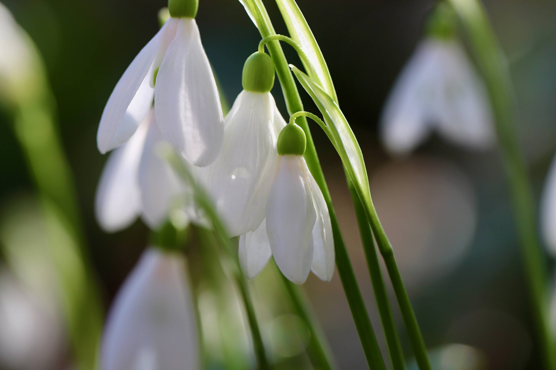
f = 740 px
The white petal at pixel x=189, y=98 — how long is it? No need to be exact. I'd guess 0.02 meters.
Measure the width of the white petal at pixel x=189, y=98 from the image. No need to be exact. It's about 0.01 meters across.
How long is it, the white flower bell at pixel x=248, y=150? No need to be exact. 0.03 meters end to end.
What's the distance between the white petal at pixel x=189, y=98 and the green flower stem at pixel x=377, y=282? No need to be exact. roughly 0.04 meters
